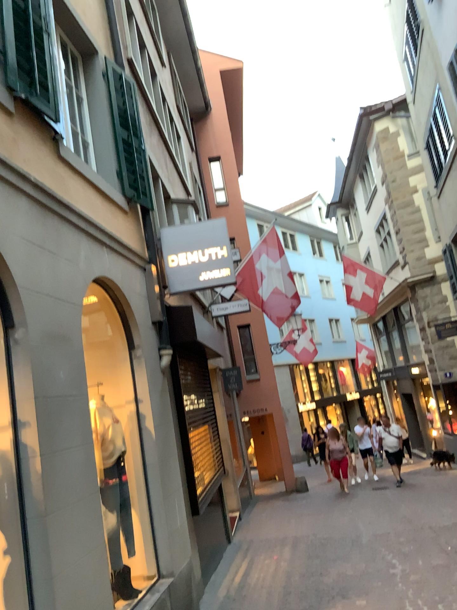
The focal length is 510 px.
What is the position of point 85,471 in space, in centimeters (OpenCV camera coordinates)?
(-91, 111, 328)

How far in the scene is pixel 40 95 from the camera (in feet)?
11.8

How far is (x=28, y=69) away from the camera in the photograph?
355 centimetres

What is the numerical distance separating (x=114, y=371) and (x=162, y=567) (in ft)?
5.76

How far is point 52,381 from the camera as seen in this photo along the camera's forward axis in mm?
3092

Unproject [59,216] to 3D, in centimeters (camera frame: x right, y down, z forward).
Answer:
(-119, -58, 361)

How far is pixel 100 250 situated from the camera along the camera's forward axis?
171 inches

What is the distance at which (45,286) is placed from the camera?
3232 millimetres

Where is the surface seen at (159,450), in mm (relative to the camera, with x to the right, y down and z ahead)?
(-643, 1437, 4828)

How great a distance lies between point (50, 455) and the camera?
2.92 meters

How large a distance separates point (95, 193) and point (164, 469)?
8.58ft

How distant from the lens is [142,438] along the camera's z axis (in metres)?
4.73

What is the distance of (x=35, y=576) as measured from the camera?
2723 mm

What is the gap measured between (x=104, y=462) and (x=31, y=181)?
2.39m

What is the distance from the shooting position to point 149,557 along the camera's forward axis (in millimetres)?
4359
